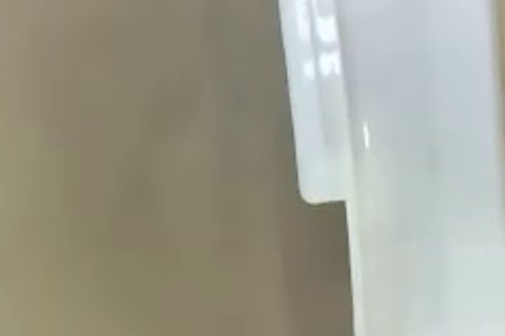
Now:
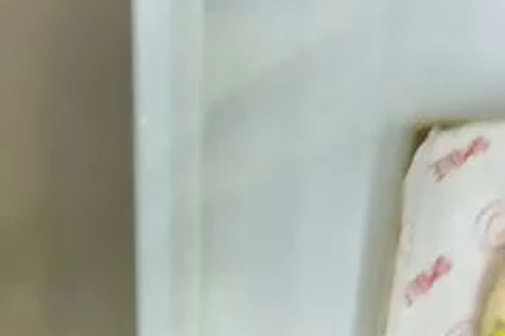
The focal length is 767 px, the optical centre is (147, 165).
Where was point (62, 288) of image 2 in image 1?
[228, 124]
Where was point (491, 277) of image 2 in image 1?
out of view
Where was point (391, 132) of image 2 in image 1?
out of view
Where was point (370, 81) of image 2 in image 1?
out of view
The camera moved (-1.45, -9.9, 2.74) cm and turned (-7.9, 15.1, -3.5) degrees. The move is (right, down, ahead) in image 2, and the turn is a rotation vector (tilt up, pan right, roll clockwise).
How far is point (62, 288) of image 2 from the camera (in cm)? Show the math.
Match in image 1: (228, 124)
Lens distortion: small
With the camera's turn undone = (228, 124) rotated by (7.9, -15.1, 3.5) degrees = (30, 14)
Parallax in y = 14 - 288 = -274 px
Pixels from centre = 14 - 165 = -151 px
Depth = (focal length * move down - pixels from centre * move ahead) / parallax = (767 * (-9.9) - (-151) * 2.74) / (-274) = (-7593.3 - (-413.74)) / (-274) = -7179.56 / (-274) = 26.2 cm
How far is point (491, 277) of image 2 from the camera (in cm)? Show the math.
Match in image 1: out of view, so can't triangulate
Depth ≈ 24.5 cm
